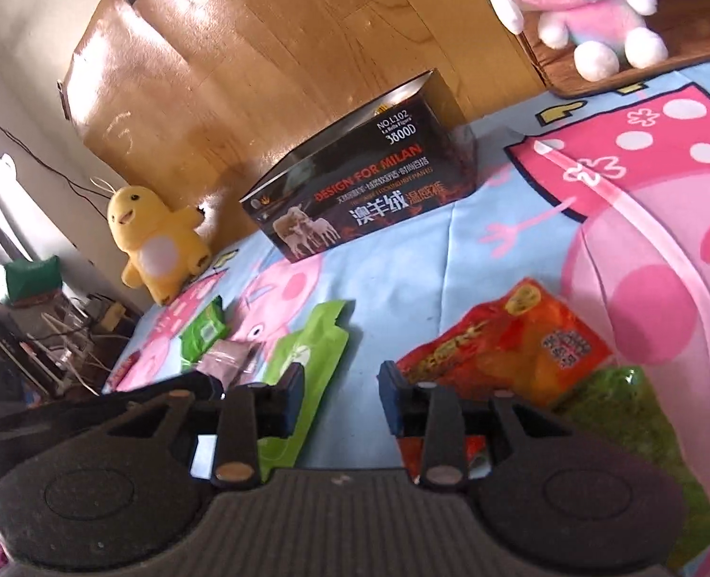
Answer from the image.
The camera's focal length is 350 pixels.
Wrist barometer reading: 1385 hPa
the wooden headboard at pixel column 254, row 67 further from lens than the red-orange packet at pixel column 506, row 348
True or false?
true

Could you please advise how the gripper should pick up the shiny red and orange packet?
Please pinch it gently by an edge so that the packet and its contents aren't crushed.

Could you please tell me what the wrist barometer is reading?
The wrist barometer is reading 1385 hPa.

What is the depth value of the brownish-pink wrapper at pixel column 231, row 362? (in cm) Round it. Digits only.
26

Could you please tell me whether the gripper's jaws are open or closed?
They are open.

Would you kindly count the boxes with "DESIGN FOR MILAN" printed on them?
Just one.

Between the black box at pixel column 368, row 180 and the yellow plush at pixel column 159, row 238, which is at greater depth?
yellow plush

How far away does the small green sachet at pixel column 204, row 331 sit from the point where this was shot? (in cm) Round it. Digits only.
33

